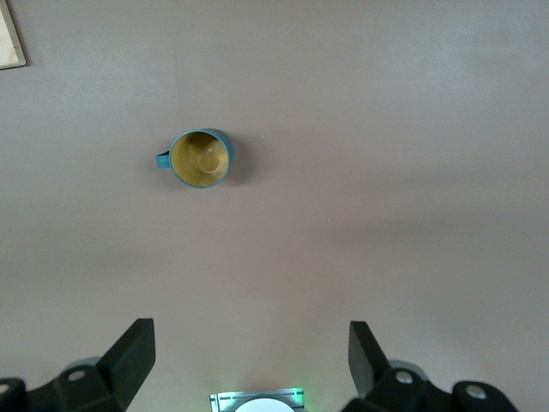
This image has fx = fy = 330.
my fingertips and the handle, less than 55 cm apart? Yes or no? Yes.
How far do the fingertips need to slide left or right to match up with the cup? Report lengths in cm. Left 11.3 cm.
Along the line the hand is pointing, how far ahead of the fingertips does the cup lie? Report lengths in cm. 39.8 cm.
